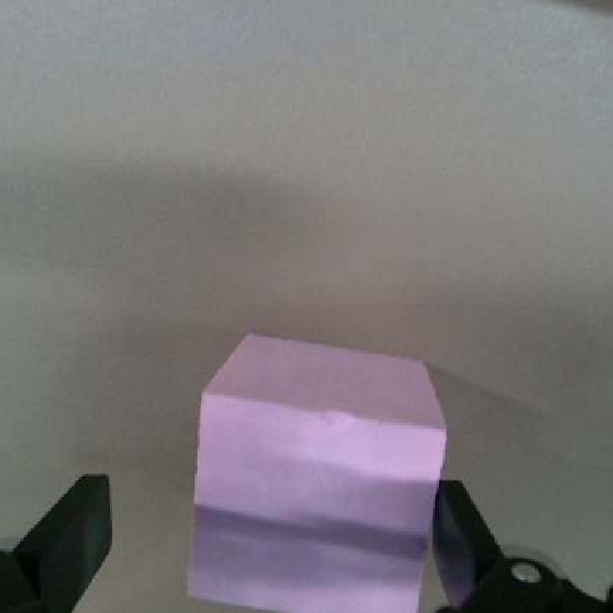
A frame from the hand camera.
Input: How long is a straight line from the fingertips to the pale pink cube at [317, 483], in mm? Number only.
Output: 38
